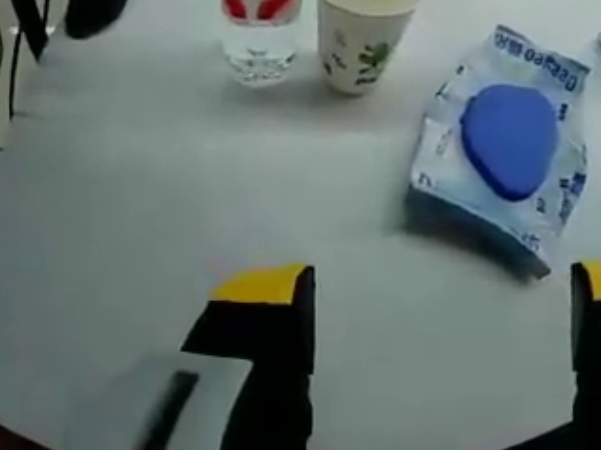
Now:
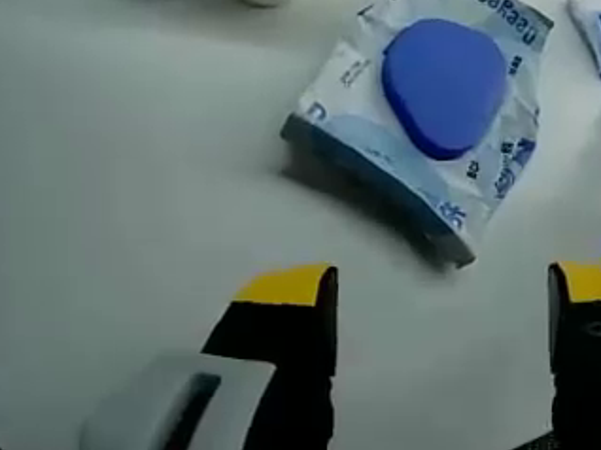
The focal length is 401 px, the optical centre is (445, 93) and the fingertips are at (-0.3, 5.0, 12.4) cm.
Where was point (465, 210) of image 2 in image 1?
[539, 236]
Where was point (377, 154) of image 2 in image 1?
[471, 205]
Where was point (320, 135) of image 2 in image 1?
[433, 199]
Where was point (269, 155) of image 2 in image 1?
[387, 218]
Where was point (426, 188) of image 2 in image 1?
[510, 224]
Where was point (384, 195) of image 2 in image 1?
[480, 235]
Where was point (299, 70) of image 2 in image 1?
[399, 147]
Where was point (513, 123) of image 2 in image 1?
[566, 162]
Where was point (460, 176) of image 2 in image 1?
[532, 212]
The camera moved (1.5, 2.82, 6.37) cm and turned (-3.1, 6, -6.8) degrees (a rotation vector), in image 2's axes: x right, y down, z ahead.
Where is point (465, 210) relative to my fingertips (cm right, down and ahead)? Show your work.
Same point in image 1: (539, 236)
Lens distortion: too large to triangulate
Estimated depth ≈ 19.0 cm
Right of the camera ≈ 1.0 cm
Down from the camera ≈ 5.7 cm
Offset = (right, down, depth) - fingertips = (1.0, 5.7, 19.0) - (-0.3, 5.0, 12.4) = (1.3, 0.7, 6.6) cm
Between the fingers? no
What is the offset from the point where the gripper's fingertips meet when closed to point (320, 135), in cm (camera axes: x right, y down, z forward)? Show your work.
Same point in image 1: (433, 199)
Lens distortion: too large to triangulate
Estimated depth ≈ 15.9 cm
Right of the camera = (x - centre x) * depth / focal length = (320 - 445) * 15.9 / 401 = -5.0 cm
Down from the camera = (y - centre y) * depth / focal length = (135 - 93) * 15.9 / 401 = 1.7 cm
Offset = (right, down, depth) - fingertips = (-5.0, 1.7, 15.9) - (-0.3, 5.0, 12.4) = (-4.7, -3.3, 3.5) cm
Between the fingers? no
